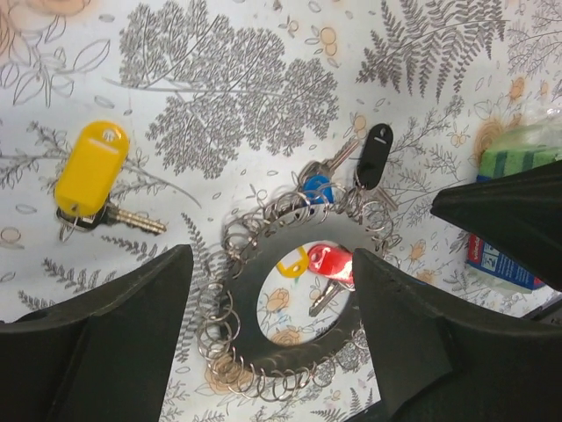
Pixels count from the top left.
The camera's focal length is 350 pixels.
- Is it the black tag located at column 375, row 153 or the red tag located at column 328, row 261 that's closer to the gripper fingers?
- The red tag
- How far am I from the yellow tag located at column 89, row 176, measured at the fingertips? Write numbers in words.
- Ten centimetres
